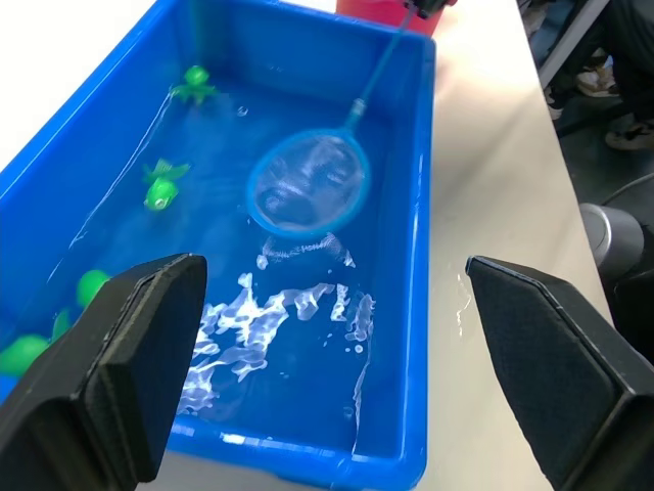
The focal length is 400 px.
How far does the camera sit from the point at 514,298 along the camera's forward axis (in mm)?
77

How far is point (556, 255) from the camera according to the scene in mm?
264

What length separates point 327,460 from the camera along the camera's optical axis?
0.12 m

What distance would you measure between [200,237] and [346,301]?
8.3 centimetres

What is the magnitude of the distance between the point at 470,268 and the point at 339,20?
204mm

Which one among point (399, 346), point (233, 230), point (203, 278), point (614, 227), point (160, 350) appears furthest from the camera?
point (614, 227)

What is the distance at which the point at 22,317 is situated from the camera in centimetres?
17.1

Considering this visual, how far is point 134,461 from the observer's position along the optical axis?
6.1 centimetres

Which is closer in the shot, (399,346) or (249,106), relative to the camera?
(399,346)

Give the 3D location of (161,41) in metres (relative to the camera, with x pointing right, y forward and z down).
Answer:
(-0.098, 0.234, -0.125)

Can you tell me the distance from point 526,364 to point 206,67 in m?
0.28

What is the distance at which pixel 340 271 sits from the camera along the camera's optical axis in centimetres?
20.7

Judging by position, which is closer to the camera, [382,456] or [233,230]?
[382,456]

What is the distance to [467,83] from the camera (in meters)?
0.37

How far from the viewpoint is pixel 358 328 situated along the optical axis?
0.635 feet

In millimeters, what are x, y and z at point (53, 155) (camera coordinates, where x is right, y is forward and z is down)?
(-118, 170, -41)

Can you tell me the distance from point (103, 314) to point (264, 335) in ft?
0.43
